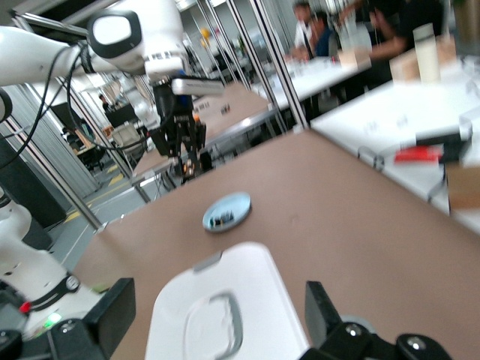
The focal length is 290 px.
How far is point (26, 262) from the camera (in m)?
0.755
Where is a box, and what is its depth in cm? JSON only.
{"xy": [217, 322], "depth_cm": 42.2}
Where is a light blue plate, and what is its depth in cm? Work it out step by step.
Location: (226, 213)
Edge pixels: (203, 226), (250, 199)
Size in pixels = sqrt((250 - 203)^2 + (226 - 199)^2) = 54 px
True size: about 18.4 cm
Distance = focal length * true size / size in pixels = 290 * 18.4 / 54 = 98.8 cm
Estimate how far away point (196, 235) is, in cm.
99.8
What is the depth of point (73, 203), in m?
1.407
